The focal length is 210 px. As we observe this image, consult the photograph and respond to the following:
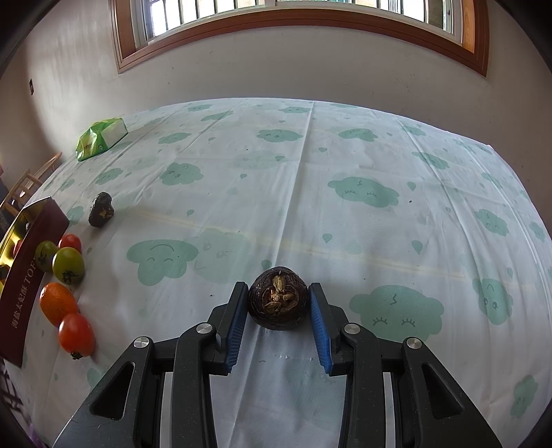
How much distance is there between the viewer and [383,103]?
0.538 meters

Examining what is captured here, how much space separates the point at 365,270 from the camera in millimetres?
138

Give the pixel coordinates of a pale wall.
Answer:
(276, 65)

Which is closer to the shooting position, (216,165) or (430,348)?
(430,348)

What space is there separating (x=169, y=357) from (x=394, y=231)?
0.177 meters

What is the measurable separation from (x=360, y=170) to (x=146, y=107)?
3.446 feet

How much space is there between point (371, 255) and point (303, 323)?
2.80 inches

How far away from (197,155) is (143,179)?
8.0cm

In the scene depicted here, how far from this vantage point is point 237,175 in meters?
0.218

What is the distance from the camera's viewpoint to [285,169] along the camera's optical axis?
220 millimetres

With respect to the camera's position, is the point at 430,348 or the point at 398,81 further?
the point at 398,81

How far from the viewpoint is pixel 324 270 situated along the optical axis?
140mm

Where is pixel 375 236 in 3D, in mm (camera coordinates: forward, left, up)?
(156, -78, -2)

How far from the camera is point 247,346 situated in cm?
10.9

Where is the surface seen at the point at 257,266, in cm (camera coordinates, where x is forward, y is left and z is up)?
(14.5, 1.3, -2.2)

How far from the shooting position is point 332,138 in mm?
272

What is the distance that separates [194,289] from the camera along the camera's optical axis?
134 mm

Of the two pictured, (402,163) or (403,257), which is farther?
(402,163)
